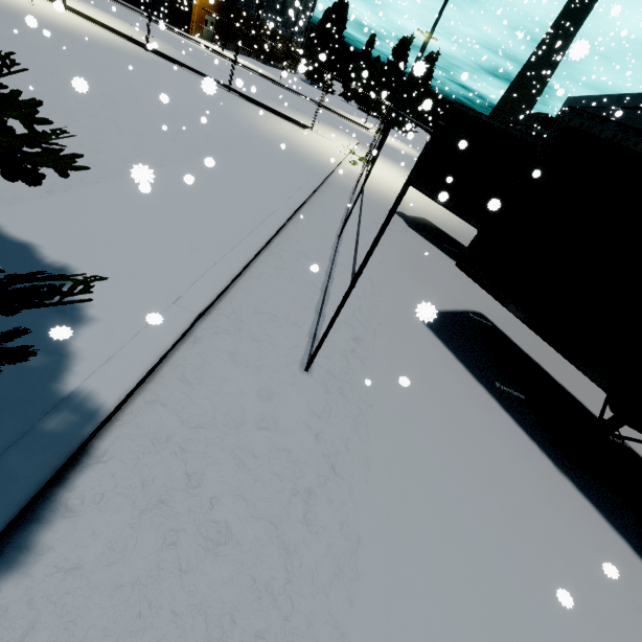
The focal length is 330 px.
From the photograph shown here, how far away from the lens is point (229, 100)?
17264 millimetres

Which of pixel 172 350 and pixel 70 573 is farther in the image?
pixel 172 350

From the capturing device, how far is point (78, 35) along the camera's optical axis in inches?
591

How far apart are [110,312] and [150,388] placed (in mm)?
1039

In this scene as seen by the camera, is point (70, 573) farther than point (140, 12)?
No

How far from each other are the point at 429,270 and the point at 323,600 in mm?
8640

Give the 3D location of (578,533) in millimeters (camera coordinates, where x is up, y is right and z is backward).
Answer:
(-2734, 3316, -4313)

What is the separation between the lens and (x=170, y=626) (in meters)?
2.19

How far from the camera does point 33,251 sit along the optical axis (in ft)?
12.9

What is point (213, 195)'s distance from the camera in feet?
23.6

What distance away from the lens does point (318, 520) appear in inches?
120

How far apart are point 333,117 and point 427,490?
37.1 metres

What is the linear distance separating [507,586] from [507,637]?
448 millimetres

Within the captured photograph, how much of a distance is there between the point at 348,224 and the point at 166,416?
308 inches

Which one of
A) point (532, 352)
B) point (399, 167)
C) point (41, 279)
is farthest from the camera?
point (399, 167)

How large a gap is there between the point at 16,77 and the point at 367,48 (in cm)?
6962

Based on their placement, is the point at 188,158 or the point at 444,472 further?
the point at 188,158

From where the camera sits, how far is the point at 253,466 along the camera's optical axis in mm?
3183

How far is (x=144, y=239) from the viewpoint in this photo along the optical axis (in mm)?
4972

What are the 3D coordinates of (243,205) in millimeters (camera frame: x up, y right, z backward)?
(2558, -1718, -7383)

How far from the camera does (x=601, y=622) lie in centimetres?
351

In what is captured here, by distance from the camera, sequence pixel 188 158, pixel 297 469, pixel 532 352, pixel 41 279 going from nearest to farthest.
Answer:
pixel 41 279, pixel 297 469, pixel 532 352, pixel 188 158

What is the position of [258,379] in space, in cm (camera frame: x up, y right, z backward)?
(-69, -74, -400)
